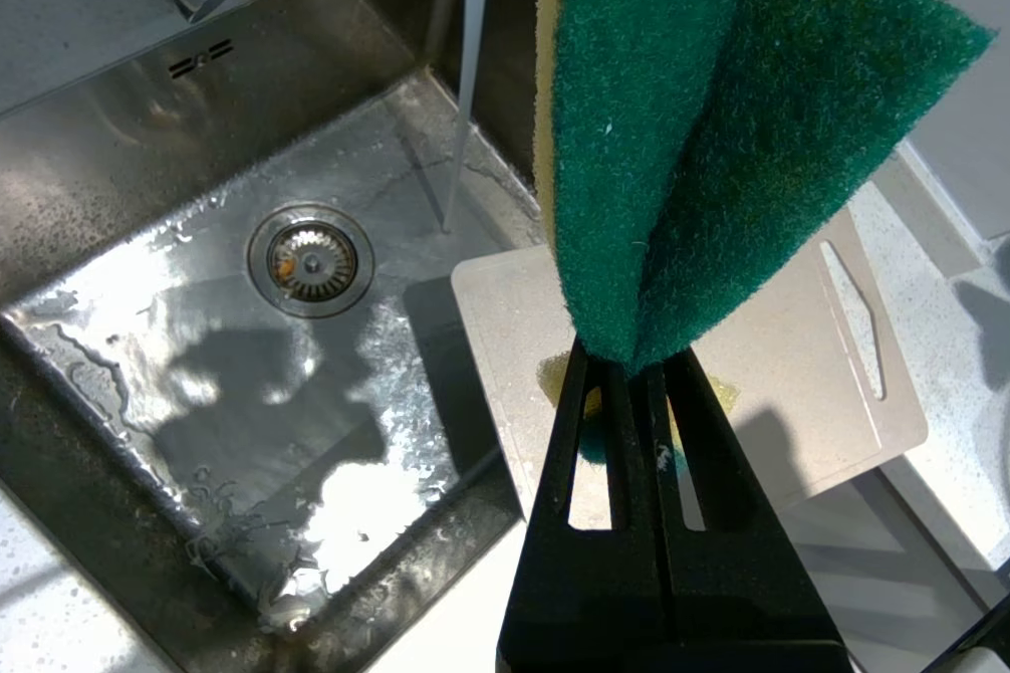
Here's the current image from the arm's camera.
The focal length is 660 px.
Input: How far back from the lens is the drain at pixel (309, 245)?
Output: 63.3 cm
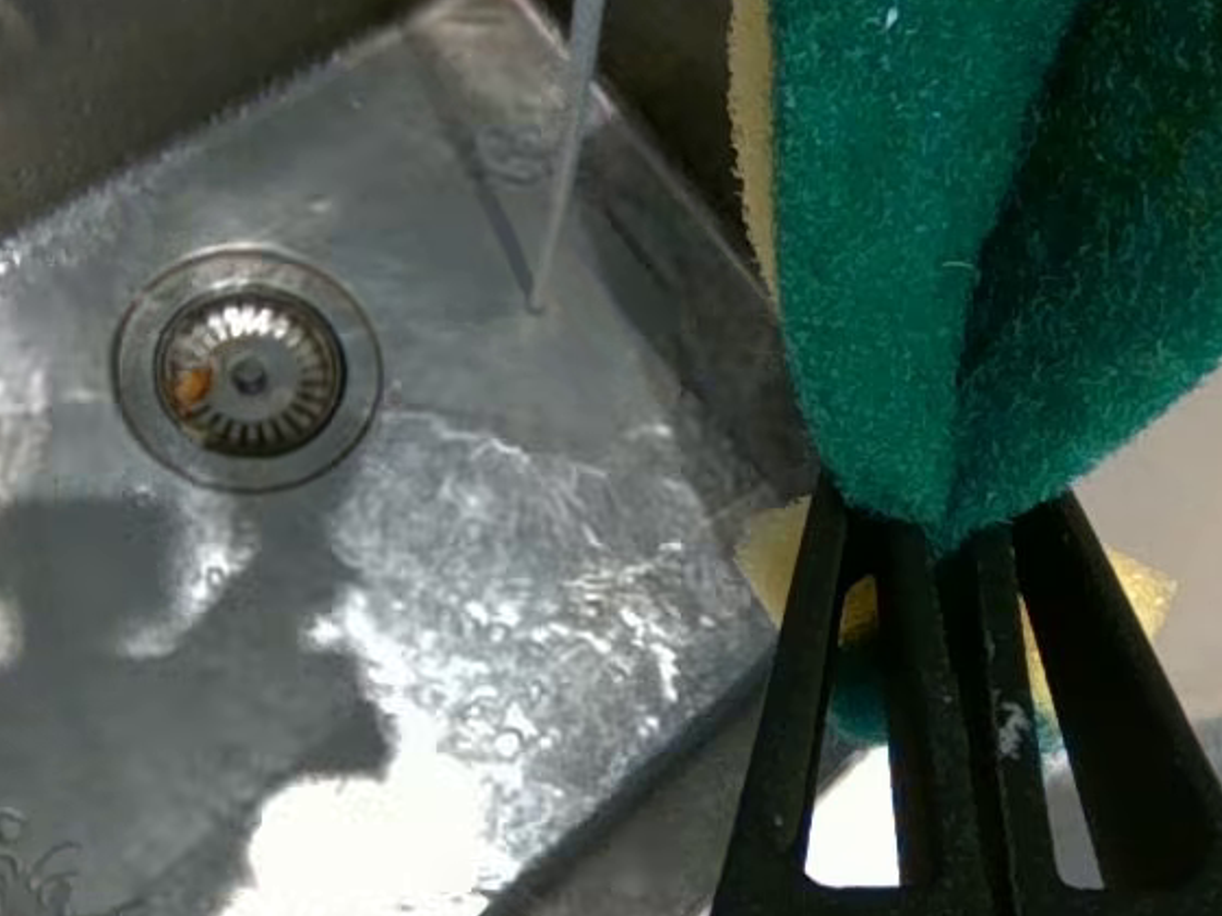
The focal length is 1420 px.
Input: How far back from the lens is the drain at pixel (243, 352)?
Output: 64.7 cm
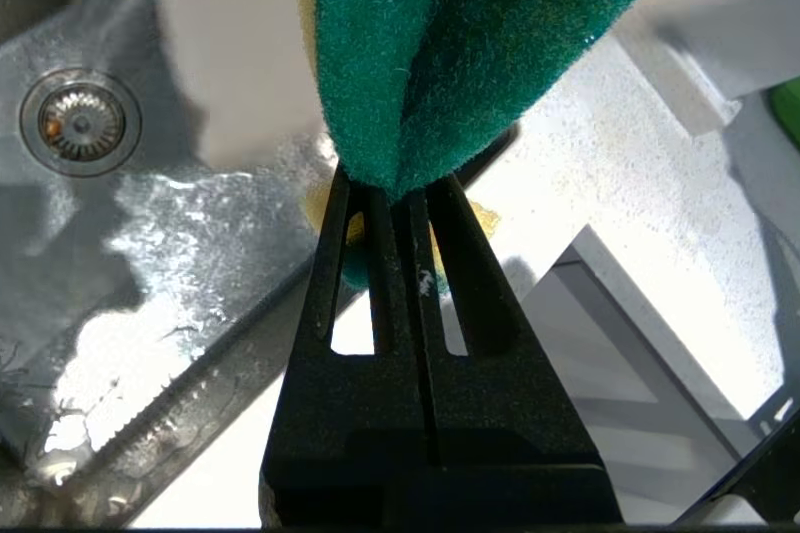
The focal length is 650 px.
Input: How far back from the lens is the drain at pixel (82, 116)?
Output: 65.4 cm
